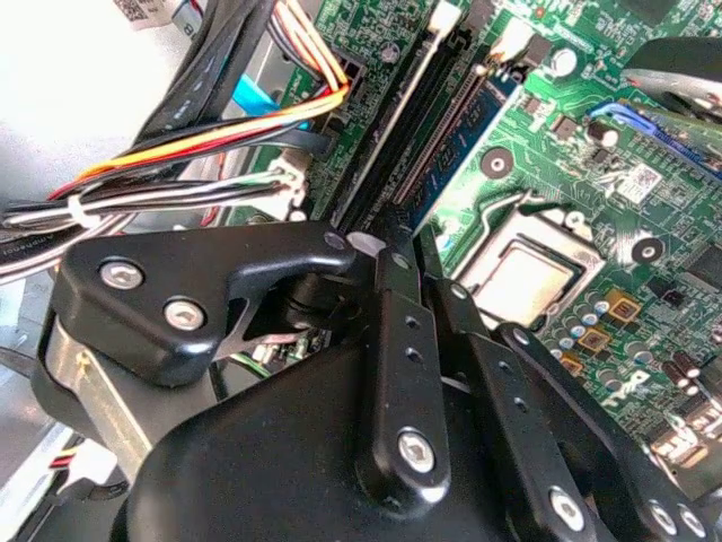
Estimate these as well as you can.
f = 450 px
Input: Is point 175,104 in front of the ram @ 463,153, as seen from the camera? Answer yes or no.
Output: yes
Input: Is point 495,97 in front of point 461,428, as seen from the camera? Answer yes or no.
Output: no
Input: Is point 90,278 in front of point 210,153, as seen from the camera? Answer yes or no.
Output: yes
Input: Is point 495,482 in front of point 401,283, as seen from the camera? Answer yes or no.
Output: yes
